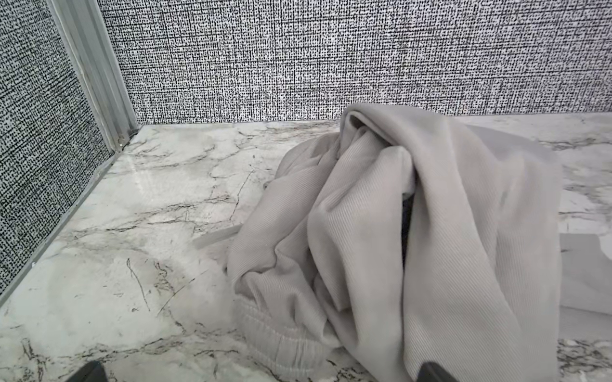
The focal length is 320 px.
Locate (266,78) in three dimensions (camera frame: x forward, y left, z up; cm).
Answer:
(46.5, 5.8, 15.2)

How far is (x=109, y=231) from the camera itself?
0.283m

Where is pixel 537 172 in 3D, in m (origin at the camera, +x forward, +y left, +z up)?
(0.184, -0.116, 0.009)

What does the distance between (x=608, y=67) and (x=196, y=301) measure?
556mm

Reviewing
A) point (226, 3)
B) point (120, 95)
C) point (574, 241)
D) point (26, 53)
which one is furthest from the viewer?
point (120, 95)

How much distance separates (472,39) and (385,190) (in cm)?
38.3

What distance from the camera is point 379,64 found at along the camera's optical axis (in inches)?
18.09

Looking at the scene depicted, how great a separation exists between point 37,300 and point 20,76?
240 millimetres

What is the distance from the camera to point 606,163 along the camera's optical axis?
368 mm

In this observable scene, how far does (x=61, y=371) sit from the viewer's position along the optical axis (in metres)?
0.188

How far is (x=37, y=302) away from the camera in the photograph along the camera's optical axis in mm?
223

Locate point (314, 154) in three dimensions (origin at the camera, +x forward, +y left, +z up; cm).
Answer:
(23.8, -0.5, 2.5)

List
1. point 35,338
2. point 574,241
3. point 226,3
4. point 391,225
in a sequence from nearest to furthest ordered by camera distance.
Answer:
point 391,225, point 35,338, point 574,241, point 226,3

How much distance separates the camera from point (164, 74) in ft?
1.504

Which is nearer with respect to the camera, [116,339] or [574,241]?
[116,339]

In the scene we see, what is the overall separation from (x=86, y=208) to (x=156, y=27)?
0.260m

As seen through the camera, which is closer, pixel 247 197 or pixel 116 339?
pixel 116 339

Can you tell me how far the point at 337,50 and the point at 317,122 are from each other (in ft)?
0.314

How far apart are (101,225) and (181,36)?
27.7cm

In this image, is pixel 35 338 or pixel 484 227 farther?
pixel 35 338

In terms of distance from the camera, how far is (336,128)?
0.429 meters

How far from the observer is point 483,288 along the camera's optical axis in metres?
0.155

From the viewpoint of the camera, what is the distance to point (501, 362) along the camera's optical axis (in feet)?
0.514
